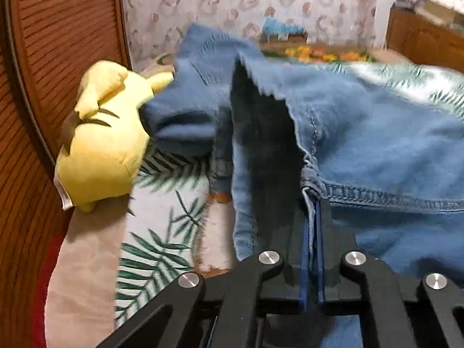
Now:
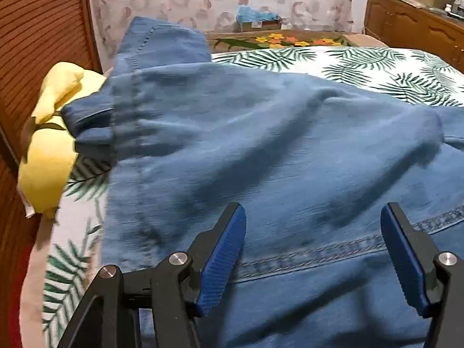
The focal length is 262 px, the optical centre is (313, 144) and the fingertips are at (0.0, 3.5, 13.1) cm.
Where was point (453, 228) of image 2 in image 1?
out of view
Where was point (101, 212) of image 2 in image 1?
[185, 203]
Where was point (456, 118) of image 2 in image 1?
out of view
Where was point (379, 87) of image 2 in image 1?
[417, 104]
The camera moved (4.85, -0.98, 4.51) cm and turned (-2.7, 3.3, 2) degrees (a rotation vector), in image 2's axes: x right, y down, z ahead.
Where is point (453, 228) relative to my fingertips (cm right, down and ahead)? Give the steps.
Same point in image 1: out of view, so can't triangulate
Estimated depth: about 12.4 cm
Right of the camera: about 7.7 cm
Down from the camera: about 4.6 cm
From the fingertips = (right, down, depth) - fingertips = (7.7, 4.6, 12.4) - (0.0, 3.5, 13.1) = (7.7, 1.1, -0.7) cm
Is that point where the fingertips would close? no
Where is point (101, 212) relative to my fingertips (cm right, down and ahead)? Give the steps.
Same point in image 1: (185, 203)
Lens distortion: too large to triangulate
Estimated depth: about 15.4 cm
Right of the camera: about -17.1 cm
Down from the camera: about 5.6 cm
From the fingertips = (right, down, depth) - fingertips = (-17.1, 5.6, 15.4) - (0.0, 3.5, 13.1) = (-17.1, 2.1, 2.3) cm
Is that point where the fingertips would close? no
